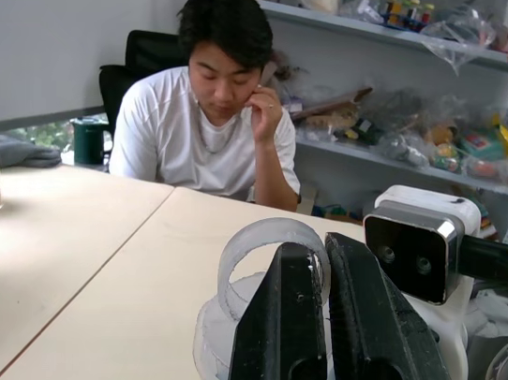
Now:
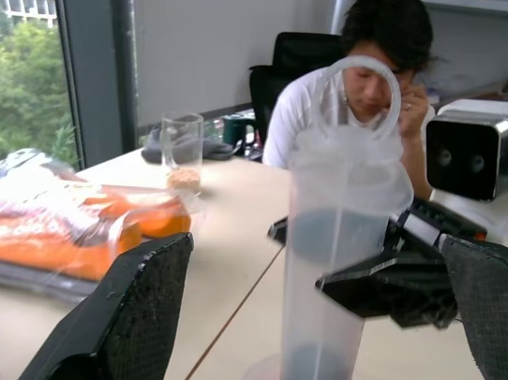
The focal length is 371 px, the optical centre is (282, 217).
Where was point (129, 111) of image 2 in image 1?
out of view
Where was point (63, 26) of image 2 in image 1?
out of view
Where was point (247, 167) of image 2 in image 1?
[78, 175]
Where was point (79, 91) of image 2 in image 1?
out of view
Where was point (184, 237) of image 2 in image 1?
on the gripper
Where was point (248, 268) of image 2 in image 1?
[47, 296]
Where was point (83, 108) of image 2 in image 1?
out of view
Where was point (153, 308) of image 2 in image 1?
on the gripper
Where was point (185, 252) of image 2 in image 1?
on the gripper
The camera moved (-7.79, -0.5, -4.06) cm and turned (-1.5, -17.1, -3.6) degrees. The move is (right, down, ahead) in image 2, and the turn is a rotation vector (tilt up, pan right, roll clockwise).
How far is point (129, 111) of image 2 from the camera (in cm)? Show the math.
Match in image 1: out of view, so can't triangulate
Estimated depth ≈ 105.2 cm
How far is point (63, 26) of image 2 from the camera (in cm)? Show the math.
Match in image 1: out of view, so can't triangulate
Estimated depth ≈ 105.3 cm
